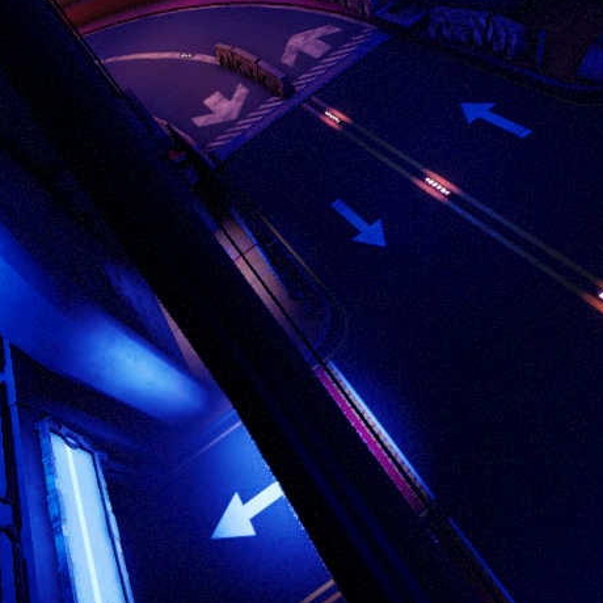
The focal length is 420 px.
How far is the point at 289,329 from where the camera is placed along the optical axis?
12208mm

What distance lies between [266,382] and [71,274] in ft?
34.2

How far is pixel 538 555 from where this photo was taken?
24.5 feet

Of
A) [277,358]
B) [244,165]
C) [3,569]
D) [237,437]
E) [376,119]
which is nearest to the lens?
[277,358]

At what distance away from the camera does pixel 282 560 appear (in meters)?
8.96

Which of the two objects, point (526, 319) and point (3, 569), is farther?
point (526, 319)

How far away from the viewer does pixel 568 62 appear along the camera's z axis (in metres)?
14.1

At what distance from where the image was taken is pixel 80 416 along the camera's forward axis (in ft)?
29.8

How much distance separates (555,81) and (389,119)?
17.2 feet

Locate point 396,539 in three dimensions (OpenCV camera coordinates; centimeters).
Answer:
(11, 26, 44)

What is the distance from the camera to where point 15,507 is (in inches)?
249

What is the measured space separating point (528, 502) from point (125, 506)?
8994 millimetres

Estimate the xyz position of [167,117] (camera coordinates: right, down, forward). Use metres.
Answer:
(-6.96, -9.41, 22.77)

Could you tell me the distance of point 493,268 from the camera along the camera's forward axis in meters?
11.2

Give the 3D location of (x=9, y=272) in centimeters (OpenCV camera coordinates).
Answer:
(-509, -48, 743)

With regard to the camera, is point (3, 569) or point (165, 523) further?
point (165, 523)

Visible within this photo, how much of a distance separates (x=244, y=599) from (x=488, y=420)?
6.75m

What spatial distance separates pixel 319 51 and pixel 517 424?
18893 millimetres

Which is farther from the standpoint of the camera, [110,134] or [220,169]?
[220,169]

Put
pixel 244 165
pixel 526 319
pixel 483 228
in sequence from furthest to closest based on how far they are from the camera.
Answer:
pixel 244 165 → pixel 483 228 → pixel 526 319

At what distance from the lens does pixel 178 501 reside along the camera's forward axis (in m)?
10.6

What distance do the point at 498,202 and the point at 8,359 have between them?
42.1 feet

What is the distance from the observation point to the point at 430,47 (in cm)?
1766
